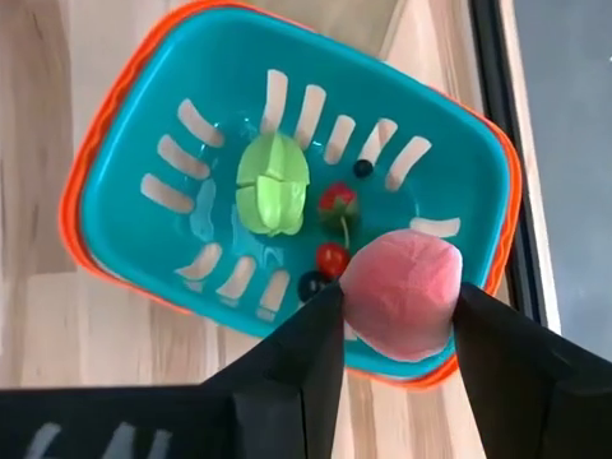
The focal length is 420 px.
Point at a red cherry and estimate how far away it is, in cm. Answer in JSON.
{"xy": [333, 254], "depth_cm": 29.6}
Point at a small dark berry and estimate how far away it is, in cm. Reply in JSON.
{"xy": [364, 167], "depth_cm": 31.5}
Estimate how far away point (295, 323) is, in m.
0.080
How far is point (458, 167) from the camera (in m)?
0.274
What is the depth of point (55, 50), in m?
0.289
